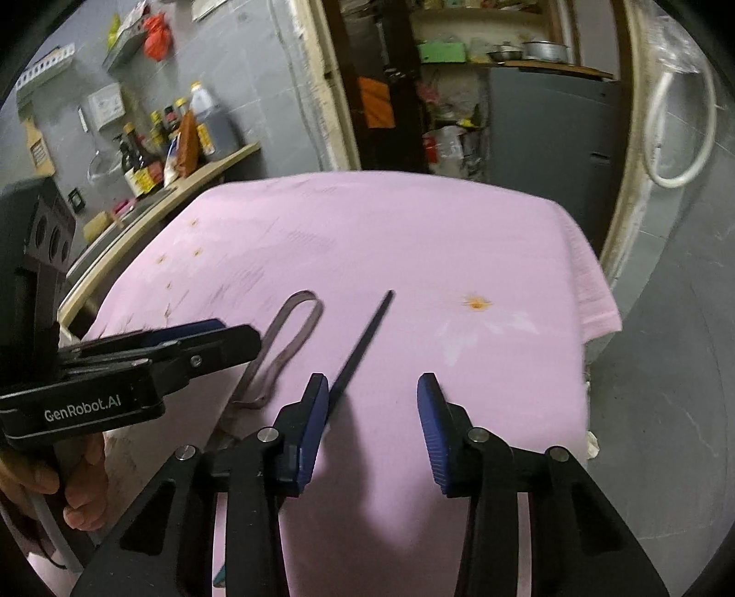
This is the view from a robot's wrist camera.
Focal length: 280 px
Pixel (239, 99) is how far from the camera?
52.7 cm.
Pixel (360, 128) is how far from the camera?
61.6 cm.
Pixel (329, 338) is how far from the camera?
15.3 cm.
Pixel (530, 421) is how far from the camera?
10.2 cm.
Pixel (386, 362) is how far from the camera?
13.7 cm.
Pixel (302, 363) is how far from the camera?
14.5 cm.
